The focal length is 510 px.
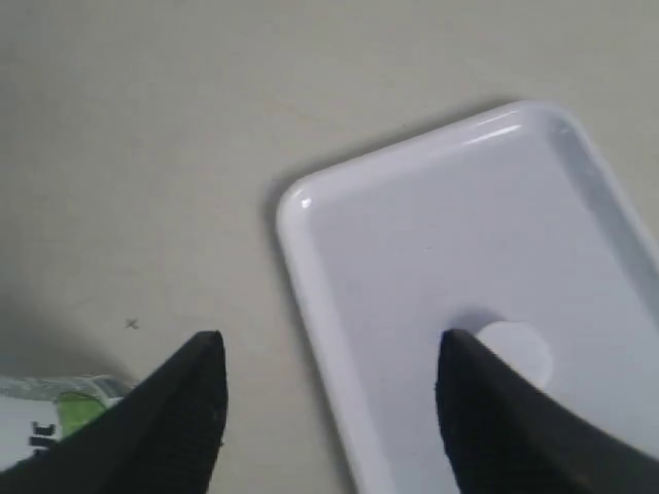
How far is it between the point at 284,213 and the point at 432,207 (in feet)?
0.307

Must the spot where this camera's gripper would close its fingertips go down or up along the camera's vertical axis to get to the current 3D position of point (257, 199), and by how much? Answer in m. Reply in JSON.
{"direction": "up", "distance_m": 0.053}

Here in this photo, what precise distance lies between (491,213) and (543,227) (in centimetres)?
3.0

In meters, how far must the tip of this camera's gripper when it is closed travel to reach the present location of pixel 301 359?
0.188

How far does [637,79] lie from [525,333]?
18.1 cm

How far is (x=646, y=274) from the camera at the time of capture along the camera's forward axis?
280mm

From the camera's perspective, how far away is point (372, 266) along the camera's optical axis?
31.1cm

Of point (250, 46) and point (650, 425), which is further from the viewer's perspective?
point (250, 46)

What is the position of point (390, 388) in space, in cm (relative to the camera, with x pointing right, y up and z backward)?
(3.5, -9.1, -28.6)

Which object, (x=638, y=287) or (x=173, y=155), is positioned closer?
(x=638, y=287)

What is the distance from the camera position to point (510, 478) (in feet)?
0.265

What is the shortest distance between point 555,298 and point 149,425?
0.855 ft

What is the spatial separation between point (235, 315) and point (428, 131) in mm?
173

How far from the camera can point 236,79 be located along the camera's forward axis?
376 mm

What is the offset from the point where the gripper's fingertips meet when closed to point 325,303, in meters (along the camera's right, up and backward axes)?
(-0.003, -0.012, -0.187)

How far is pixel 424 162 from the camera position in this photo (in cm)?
32.7

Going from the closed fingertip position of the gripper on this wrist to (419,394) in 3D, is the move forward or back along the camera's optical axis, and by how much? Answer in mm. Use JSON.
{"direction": "forward", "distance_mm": 163}

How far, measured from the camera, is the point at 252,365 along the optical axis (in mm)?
306

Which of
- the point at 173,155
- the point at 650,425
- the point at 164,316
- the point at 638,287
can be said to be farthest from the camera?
the point at 173,155

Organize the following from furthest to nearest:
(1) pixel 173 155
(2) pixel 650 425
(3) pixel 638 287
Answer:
(1) pixel 173 155 → (3) pixel 638 287 → (2) pixel 650 425

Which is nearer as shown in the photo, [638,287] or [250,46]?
[638,287]

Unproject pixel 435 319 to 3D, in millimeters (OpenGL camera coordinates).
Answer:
(62, -54, -295)

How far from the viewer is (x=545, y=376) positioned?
0.902ft

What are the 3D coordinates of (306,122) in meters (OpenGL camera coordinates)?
(-0.015, 0.073, -0.355)

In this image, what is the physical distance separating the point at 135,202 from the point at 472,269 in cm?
23.0

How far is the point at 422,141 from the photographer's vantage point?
0.327m

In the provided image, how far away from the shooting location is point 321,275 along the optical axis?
314 millimetres
